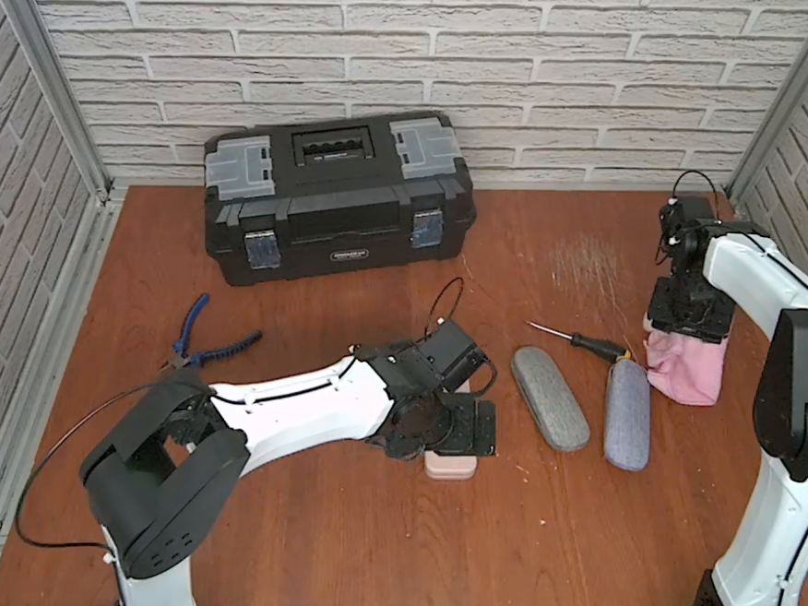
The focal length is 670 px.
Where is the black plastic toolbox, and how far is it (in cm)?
(332, 196), 97.4 cm
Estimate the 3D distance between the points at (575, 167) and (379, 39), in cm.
44.7
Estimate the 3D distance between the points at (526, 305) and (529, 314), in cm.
1.5
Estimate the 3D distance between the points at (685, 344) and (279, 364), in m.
0.585
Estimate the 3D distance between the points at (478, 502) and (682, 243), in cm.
41.7
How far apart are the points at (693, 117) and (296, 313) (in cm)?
75.8
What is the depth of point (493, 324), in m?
1.049
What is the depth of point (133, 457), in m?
0.485
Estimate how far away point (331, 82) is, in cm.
111.0
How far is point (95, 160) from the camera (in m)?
1.204
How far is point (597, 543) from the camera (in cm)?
84.7
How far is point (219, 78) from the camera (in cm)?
110.0
